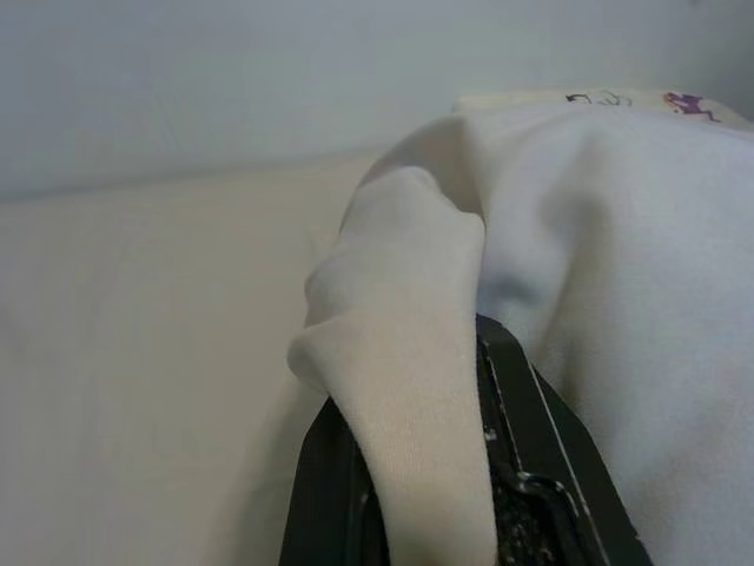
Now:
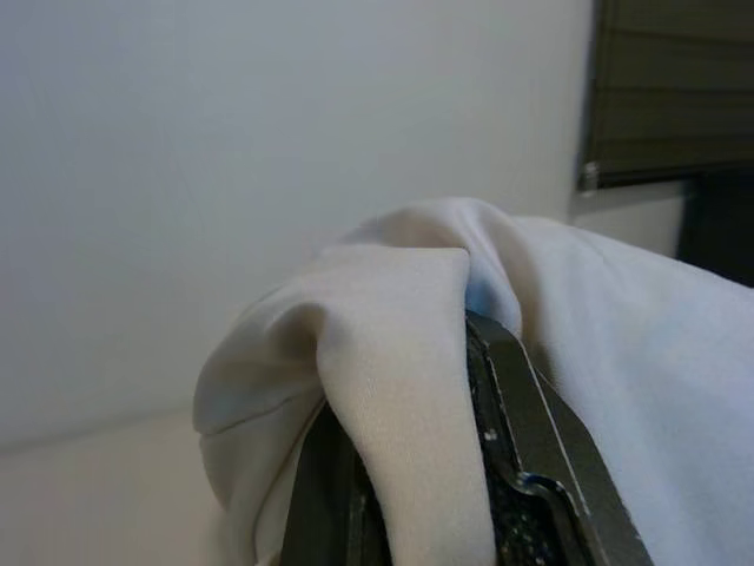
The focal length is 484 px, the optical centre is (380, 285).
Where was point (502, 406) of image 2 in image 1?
on the gripper
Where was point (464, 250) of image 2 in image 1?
moved
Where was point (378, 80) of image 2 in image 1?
out of view
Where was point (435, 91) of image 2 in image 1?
out of view
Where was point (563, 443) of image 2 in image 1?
on the gripper
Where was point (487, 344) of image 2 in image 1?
on the gripper
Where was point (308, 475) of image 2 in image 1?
on the gripper
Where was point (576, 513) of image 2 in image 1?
on the gripper
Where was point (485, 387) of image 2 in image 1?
on the gripper
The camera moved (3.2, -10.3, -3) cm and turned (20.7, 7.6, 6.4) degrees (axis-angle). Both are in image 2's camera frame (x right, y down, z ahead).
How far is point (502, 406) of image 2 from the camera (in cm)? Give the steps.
Same point in image 1: it moves with the camera, so can't triangulate
Depth: about 6.6 cm
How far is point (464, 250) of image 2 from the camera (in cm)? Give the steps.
Same point in image 1: it moved, so can't triangulate
Depth: about 10.2 cm
